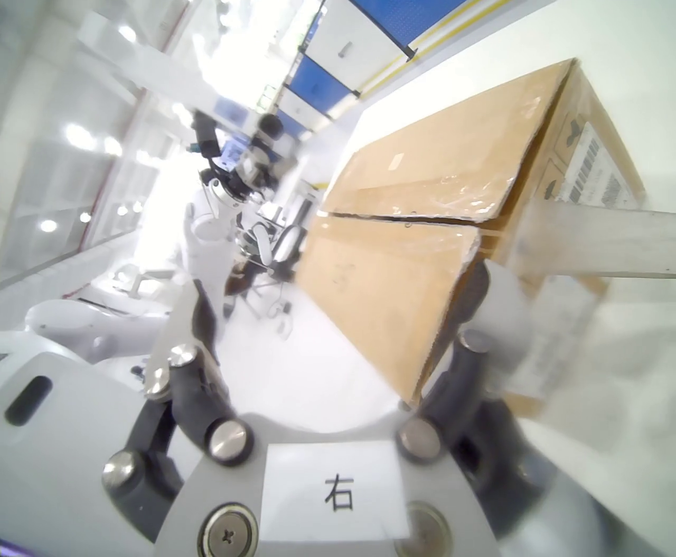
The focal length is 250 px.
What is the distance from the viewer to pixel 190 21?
4509mm

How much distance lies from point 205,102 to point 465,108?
21.937 ft

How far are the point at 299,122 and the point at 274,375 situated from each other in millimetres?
5445

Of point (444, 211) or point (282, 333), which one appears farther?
point (282, 333)

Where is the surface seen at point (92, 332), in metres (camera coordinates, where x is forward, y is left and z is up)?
(0.454, 0.442, -0.114)

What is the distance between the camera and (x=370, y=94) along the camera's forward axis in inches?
141.39

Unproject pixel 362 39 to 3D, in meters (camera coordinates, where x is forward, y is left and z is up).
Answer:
(2.911, -0.381, 2.791)

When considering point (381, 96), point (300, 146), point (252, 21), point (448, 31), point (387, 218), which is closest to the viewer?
point (387, 218)

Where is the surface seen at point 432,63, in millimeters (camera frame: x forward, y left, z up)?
(2378, -996, 2041)

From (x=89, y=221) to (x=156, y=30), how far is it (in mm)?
4087

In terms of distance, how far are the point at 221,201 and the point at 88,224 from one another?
278.96 inches

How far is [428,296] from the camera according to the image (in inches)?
6.79

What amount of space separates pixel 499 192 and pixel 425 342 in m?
0.101

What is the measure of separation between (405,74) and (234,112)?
13.726 feet

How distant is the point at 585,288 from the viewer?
21.1 cm

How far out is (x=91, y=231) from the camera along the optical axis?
5.392 meters

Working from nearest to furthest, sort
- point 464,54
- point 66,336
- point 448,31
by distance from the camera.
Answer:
point 66,336 < point 464,54 < point 448,31

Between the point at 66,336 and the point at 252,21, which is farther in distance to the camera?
the point at 252,21

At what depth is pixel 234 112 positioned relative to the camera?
5491 mm

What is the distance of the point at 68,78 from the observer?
11.778 ft

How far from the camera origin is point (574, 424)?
194 millimetres

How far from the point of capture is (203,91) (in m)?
5.074

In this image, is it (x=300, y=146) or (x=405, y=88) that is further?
(x=300, y=146)
